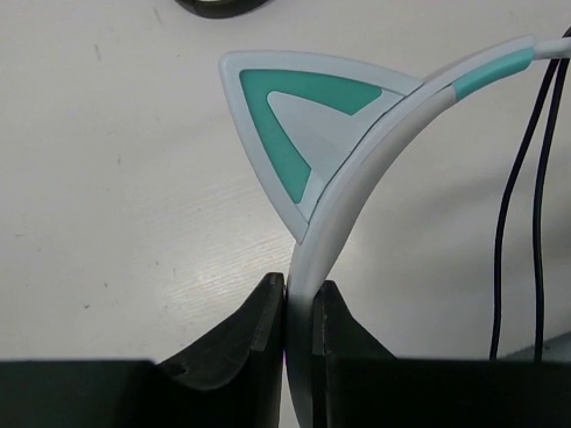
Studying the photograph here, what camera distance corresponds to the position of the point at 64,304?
413 millimetres

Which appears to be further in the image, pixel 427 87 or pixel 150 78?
pixel 150 78

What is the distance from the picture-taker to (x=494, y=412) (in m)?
0.030

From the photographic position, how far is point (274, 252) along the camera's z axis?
38.0 centimetres

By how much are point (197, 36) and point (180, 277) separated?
8.27 inches

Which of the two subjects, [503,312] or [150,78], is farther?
[150,78]

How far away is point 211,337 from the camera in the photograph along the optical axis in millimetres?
93

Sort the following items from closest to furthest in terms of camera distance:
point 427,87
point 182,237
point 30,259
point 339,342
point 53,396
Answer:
1. point 53,396
2. point 339,342
3. point 427,87
4. point 182,237
5. point 30,259

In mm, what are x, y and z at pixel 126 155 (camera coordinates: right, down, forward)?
(-139, -51, 414)

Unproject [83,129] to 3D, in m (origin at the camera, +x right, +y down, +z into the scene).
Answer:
(-0.180, -0.075, 0.425)

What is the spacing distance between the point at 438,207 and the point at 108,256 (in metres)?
0.283

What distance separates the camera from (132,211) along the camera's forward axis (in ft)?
1.340

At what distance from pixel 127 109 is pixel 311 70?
0.339 m

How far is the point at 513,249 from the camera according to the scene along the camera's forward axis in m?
0.342

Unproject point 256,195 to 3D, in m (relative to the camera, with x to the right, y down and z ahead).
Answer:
(-0.023, -0.015, 0.387)

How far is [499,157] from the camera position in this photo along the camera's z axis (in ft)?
1.148

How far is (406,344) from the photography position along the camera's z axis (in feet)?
1.153

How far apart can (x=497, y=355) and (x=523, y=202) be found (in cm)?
12.0

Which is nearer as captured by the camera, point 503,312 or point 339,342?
point 339,342

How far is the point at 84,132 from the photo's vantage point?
1.393 feet

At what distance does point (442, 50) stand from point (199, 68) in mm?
205

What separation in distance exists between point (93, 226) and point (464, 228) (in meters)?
0.315

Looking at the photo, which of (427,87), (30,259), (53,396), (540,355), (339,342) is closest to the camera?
(53,396)
